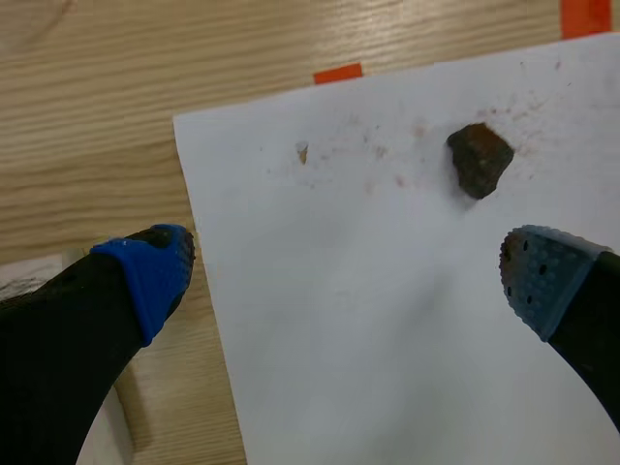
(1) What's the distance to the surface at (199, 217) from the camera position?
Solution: 164 mm.
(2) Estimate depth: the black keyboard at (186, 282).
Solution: No black keyboard in view, so I can't say.
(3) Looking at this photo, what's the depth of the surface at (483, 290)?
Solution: 168 mm.
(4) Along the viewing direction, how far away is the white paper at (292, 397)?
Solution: 175 mm.
